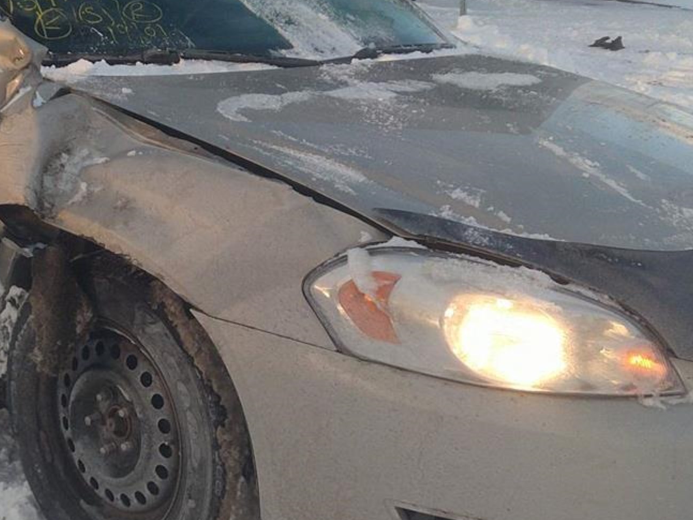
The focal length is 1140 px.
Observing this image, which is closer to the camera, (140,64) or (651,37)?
(140,64)

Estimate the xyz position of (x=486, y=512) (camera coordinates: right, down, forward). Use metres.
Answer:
(0.25, 0.46, 2.10)

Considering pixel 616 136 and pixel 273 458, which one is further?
pixel 616 136

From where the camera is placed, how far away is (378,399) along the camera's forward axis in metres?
2.08

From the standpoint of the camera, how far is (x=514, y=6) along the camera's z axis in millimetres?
16992

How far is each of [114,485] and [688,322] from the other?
1.23 metres

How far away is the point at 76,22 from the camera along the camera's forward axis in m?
2.81

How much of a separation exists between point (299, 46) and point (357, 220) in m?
1.10

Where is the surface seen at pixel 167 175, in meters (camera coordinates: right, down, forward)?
(-0.37, -0.17, 2.31)

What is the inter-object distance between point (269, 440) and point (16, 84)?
3.43 ft

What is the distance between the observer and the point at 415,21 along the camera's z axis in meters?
3.73

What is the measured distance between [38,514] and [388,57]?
1.60 meters

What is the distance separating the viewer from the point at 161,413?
2374 mm

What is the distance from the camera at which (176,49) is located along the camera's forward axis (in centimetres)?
290

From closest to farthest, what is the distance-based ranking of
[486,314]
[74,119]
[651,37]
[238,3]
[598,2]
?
[486,314] < [74,119] < [238,3] < [651,37] < [598,2]

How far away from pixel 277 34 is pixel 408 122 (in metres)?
0.66

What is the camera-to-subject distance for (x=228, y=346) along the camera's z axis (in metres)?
2.18

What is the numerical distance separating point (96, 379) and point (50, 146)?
0.53 meters

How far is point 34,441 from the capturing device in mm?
2596

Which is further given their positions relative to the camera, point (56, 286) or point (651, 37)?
point (651, 37)

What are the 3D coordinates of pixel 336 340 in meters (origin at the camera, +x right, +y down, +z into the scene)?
(-0.02, 0.15, 2.10)

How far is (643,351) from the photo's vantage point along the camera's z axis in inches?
83.9

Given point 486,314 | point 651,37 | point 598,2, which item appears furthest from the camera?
point 598,2
